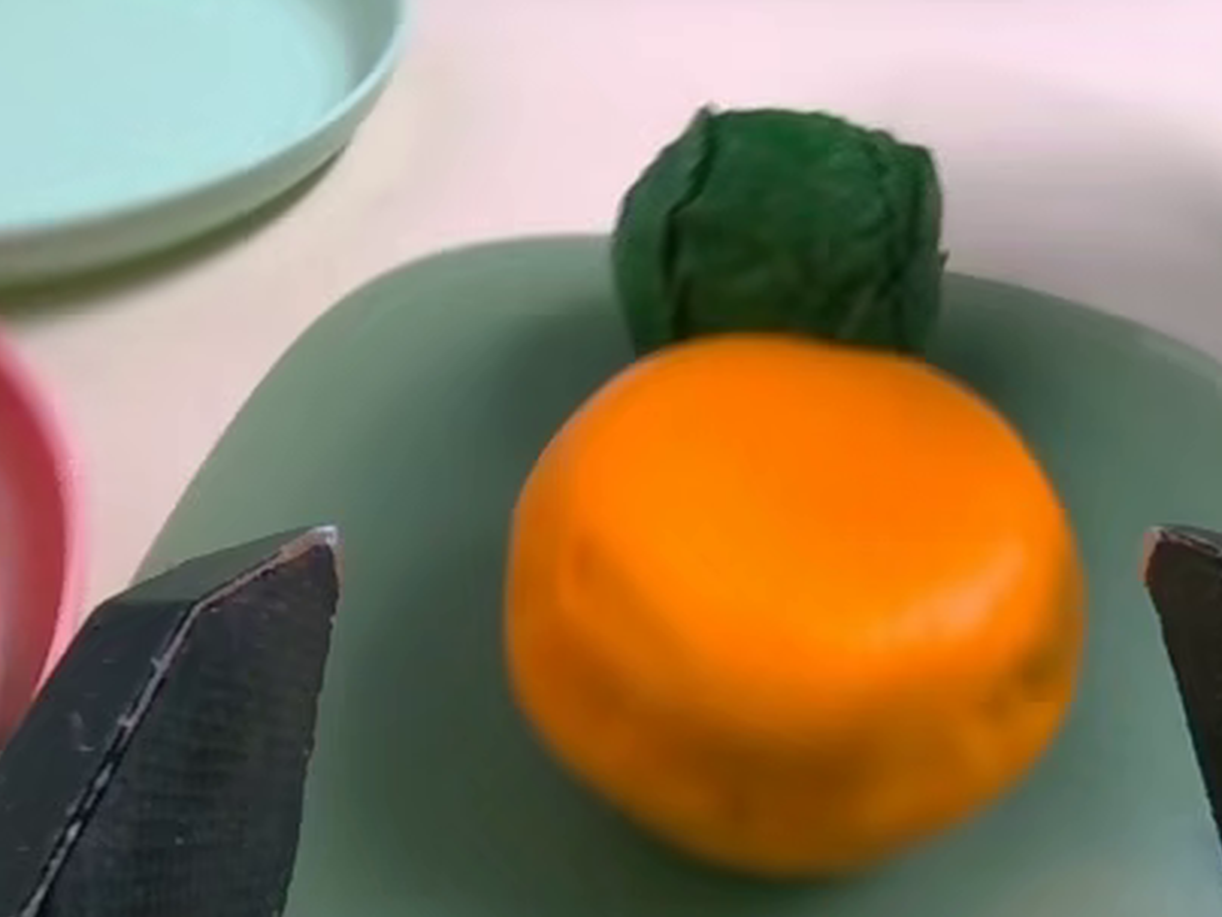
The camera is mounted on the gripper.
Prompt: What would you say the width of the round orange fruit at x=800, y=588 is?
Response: 3 inches

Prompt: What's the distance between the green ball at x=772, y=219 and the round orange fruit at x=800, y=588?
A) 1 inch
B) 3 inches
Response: B)

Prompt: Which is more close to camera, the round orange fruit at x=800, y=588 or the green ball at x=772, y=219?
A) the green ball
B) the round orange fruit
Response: B)

